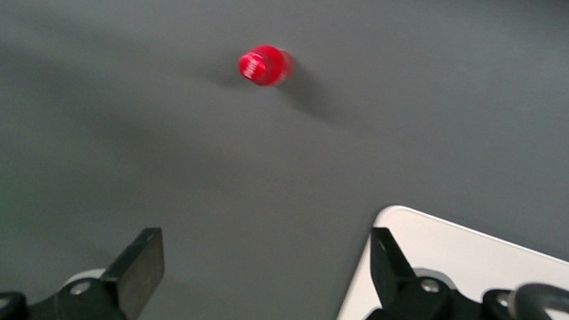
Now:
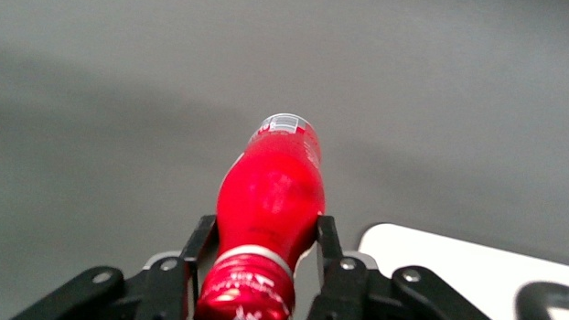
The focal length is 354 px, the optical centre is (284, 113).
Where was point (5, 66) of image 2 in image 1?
[85, 39]
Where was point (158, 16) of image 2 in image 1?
[217, 4]
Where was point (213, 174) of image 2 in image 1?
[250, 147]
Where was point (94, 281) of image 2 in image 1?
on the gripper
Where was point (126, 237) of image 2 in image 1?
[167, 199]
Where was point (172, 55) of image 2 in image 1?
[225, 38]
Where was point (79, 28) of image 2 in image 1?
[149, 11]
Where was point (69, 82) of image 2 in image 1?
[136, 56]
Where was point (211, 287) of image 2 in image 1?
moved
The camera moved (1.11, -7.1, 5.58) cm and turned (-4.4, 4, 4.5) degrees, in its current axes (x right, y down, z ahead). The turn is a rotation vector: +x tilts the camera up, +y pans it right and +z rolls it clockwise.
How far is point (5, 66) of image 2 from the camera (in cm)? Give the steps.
Same point in image 1: (85, 39)
Lens distortion: small
With the camera's turn undone = (85, 39) rotated by (4.4, -4, -4.5) degrees = (40, 24)
Parallax in y = 24 - 66 = -42 px
Pixels from centre = 24 - 113 = -89 px
Depth = (focal length * move down - pixels from centre * move ahead) / parallax = (354 * (-7.1) - (-89) * 5.58) / (-42) = (-2513.4 - (-496.62)) / (-42) = -2016.78 / (-42) = 48.0 cm
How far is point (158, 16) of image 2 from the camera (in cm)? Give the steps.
Same point in image 1: (217, 4)
Lens distortion: small
With the camera's turn undone = (217, 4) rotated by (4.4, -4, -4.5) degrees = (179, -22)
Parallax in y = -22 - 16 = -38 px
Pixels from centre = -22 - 113 = -135 px
Depth = (focal length * move down - pixels from centre * move ahead) / parallax = (354 * (-7.1) - (-135) * 5.58) / (-38) = (-2513.4 - (-753.3)) / (-38) = -1760.1 / (-38) = 46.3 cm
